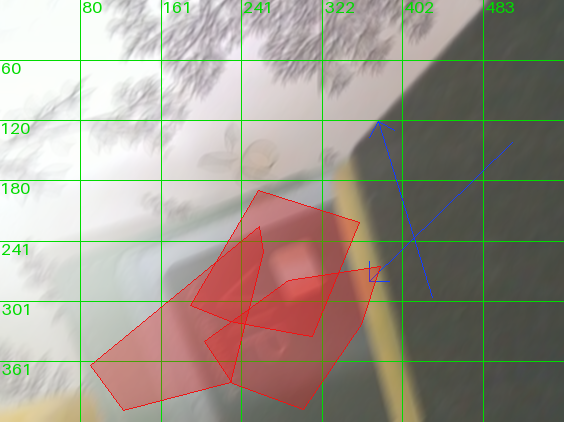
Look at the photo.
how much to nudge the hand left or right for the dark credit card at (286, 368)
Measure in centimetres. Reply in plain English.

Something like 1.7 cm left.

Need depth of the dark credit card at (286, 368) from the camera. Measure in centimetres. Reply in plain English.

Maybe 11.4 cm.

